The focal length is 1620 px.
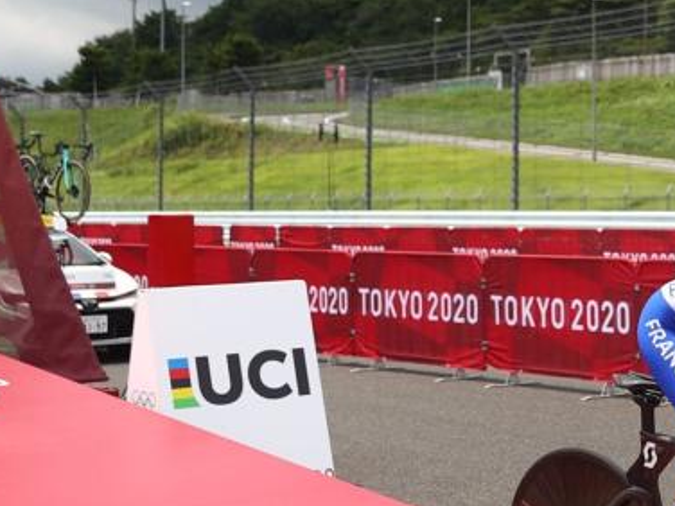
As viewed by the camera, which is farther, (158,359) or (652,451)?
(158,359)

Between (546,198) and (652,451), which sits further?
(546,198)

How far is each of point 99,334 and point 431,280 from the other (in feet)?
12.5

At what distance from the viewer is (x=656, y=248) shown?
24.0 metres

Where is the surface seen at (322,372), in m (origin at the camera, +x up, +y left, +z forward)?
(-1.33, 0.17, 17.95)

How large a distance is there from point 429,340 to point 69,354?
6521 mm

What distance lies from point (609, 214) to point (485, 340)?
44.8 ft

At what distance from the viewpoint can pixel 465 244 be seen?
1082 inches

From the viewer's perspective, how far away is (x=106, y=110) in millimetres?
74810

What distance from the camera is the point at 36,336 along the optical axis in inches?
464

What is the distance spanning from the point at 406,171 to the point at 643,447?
4165cm

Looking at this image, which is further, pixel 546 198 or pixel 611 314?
pixel 546 198

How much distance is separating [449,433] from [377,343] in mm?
5592

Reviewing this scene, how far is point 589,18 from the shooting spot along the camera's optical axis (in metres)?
33.7

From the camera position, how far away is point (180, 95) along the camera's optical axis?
4994cm

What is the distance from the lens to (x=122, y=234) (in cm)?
3568

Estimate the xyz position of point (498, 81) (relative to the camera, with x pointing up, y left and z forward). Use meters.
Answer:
(4.80, -4.52, 45.83)

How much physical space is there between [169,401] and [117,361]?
863cm

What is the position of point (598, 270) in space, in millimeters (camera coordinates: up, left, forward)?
(-170, -2569, 15911)

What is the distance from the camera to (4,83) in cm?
2216

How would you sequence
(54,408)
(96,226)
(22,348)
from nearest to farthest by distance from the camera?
(54,408) → (22,348) → (96,226)

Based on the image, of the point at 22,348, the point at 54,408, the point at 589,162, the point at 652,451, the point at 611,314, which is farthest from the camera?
the point at 589,162

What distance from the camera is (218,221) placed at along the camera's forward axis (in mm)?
39035
